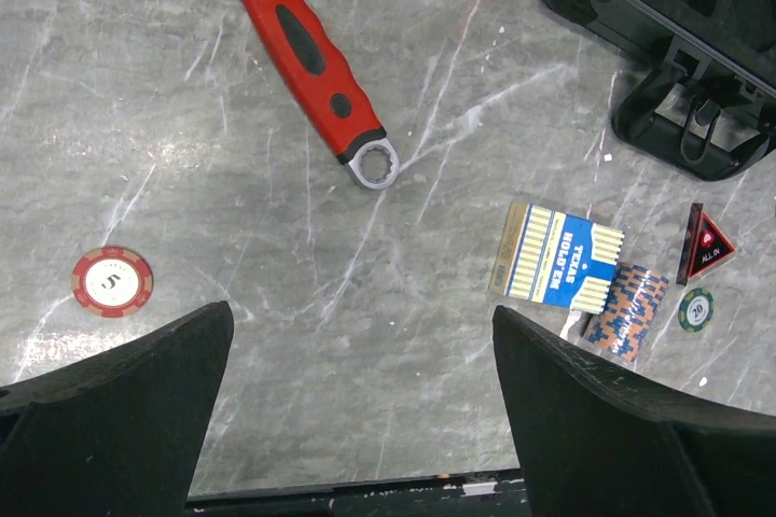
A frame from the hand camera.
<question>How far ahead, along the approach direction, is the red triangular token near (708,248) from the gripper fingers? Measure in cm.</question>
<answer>Something like 18 cm.</answer>
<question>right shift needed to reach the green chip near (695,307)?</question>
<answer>yes</answer>
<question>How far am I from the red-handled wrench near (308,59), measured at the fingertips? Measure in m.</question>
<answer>Around 0.17 m to the red-handled wrench near (308,59).</answer>
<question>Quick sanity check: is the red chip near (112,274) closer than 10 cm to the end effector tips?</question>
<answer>no</answer>
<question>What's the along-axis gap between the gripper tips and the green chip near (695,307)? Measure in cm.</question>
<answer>It's 15 cm.</answer>
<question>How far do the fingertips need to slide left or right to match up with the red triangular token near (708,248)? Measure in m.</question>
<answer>Estimate: 0.29 m to the right.</answer>
